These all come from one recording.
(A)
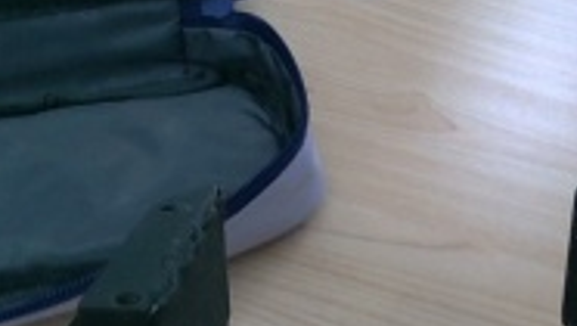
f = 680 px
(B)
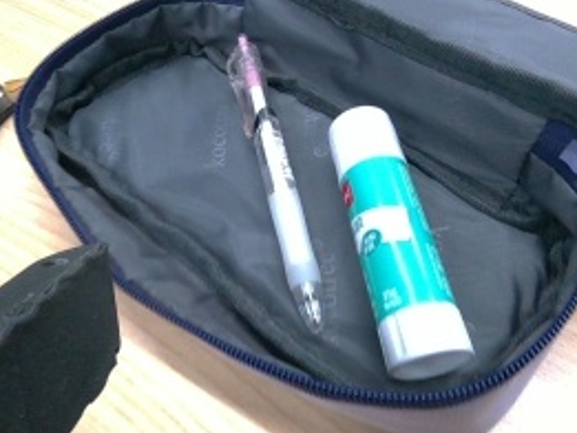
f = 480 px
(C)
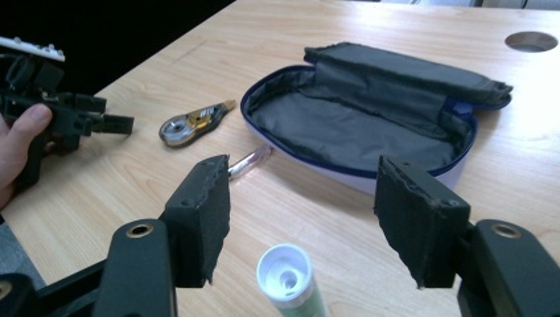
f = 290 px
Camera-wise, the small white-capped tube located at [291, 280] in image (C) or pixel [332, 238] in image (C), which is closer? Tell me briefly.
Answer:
The small white-capped tube located at [291, 280] in image (C) is closer.
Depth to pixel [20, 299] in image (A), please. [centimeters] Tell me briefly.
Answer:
It's about 22.0 cm away.
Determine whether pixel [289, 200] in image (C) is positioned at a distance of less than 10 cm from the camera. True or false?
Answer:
false
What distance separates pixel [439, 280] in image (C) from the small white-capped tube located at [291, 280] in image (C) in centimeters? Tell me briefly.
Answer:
~7.5 cm
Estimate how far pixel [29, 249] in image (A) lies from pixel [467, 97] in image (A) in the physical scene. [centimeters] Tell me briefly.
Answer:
~19.8 cm
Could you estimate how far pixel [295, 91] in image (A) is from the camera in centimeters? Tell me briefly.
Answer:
The depth is 25.4 cm.
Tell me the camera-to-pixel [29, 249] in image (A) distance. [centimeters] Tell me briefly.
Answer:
The depth is 23.6 cm.
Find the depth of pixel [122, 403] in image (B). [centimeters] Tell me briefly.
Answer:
I'd estimate 16.4 cm.
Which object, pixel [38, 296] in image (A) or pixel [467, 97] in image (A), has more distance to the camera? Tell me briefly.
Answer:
Probably pixel [467, 97] in image (A).
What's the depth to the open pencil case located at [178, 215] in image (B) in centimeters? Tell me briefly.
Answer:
Depth: 18.5 cm.
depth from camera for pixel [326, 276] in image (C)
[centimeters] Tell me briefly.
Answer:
I'd estimate 21.3 cm.
